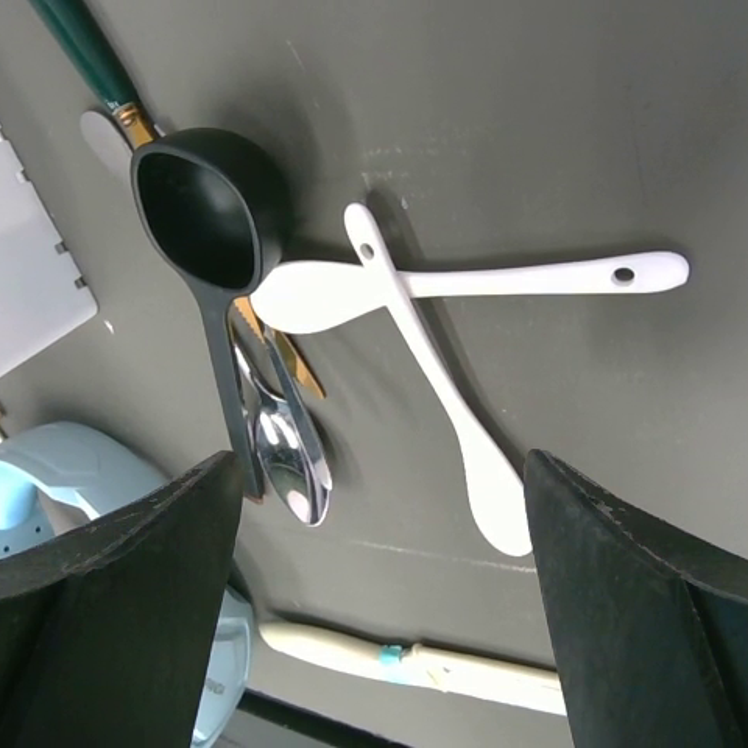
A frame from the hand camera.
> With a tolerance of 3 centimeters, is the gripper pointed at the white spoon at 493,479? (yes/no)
no
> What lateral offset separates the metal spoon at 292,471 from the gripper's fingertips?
3.8 centimeters left
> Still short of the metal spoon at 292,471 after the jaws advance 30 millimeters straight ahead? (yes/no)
yes
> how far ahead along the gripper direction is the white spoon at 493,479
~2.5 centimeters
